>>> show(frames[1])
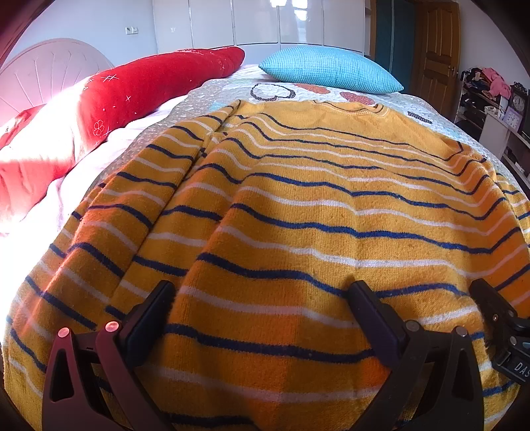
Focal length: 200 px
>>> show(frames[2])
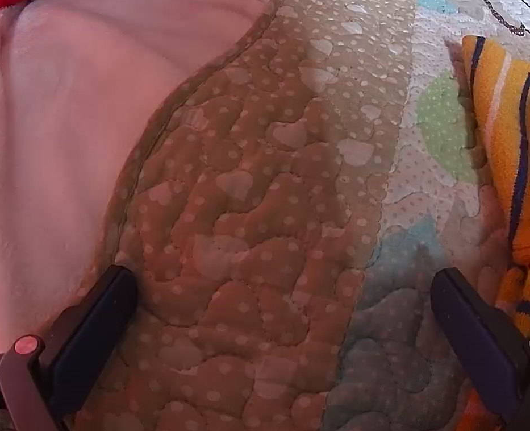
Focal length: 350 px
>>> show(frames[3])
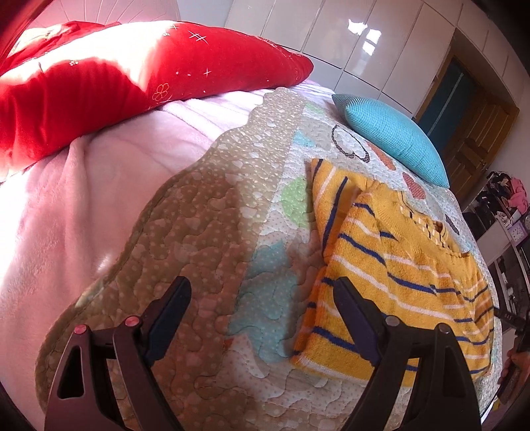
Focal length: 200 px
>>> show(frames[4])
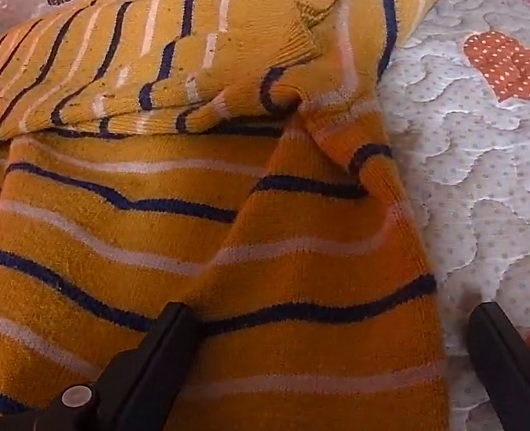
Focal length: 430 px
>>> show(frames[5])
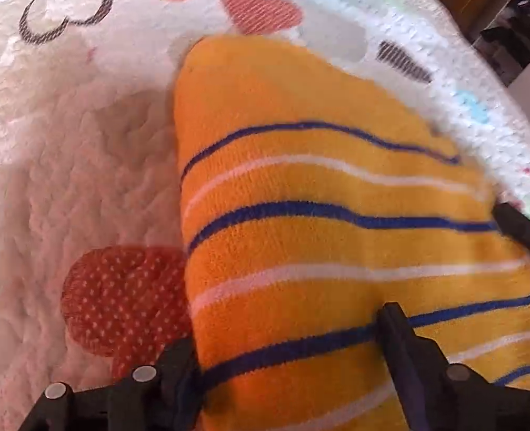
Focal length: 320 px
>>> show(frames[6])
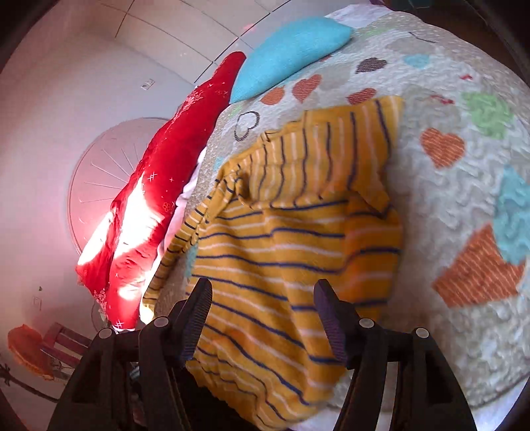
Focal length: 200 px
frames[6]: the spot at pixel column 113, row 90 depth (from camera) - 120.1 cm
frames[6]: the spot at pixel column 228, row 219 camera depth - 38.2 cm
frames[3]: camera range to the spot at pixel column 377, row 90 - 142.2 cm
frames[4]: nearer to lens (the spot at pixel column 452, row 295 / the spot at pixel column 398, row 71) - the spot at pixel column 452, row 295
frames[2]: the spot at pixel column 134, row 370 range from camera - 9.0 cm
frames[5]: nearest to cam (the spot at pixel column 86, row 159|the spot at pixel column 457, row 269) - the spot at pixel column 457, row 269
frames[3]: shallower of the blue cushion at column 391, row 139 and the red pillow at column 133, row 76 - the red pillow
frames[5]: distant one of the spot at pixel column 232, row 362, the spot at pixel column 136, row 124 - the spot at pixel column 136, row 124
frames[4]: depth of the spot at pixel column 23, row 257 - 12.4 cm
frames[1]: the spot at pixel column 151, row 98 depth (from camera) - 39.7 cm
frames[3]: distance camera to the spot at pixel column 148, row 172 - 18.2 cm
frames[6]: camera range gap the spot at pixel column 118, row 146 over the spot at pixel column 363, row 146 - 106.1 cm
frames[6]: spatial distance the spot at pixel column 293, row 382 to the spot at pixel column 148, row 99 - 226.4 cm
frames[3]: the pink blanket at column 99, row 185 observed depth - 15.4 cm
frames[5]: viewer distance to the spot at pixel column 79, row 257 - 15.2 cm
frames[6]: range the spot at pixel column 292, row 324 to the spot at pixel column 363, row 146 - 20.6 cm
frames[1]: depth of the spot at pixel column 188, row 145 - 19.5 cm
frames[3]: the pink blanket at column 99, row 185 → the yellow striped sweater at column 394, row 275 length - 29.9 cm
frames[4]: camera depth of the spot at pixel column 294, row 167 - 13.2 cm
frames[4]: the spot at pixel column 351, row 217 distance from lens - 11.8 cm
